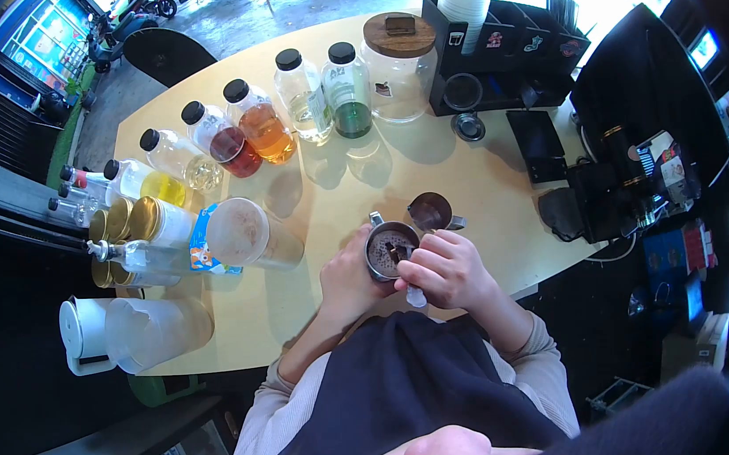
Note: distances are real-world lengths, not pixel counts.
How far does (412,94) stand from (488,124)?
19.1cm

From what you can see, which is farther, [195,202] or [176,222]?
[195,202]

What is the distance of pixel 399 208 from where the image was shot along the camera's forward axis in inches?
20.98

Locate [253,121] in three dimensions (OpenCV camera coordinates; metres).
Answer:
(-0.207, -0.203, 0.454)

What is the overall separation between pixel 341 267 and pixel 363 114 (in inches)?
12.92

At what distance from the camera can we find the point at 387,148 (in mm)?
556

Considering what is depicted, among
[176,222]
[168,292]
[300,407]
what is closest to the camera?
[300,407]

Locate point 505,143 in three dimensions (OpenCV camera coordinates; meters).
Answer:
(0.332, -0.199, 0.552)

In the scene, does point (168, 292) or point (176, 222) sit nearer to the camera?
point (176, 222)

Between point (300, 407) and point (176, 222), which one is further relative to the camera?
point (176, 222)

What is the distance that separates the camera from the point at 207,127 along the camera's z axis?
0.438 meters

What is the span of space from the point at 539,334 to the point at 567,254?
11.33 inches

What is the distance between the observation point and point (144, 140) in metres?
0.333

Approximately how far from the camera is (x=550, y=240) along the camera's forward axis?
1.663ft

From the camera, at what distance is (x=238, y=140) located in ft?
1.485

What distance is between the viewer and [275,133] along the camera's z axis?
47.9 cm

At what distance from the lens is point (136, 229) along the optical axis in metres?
0.373

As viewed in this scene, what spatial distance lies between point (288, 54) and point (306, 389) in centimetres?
46.1

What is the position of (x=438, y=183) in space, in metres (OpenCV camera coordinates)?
(0.153, -0.092, 0.545)

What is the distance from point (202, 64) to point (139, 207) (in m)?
0.665

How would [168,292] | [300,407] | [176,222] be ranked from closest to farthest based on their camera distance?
[300,407] → [176,222] → [168,292]

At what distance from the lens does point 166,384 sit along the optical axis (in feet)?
3.299

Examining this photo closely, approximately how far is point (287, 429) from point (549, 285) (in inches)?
67.59
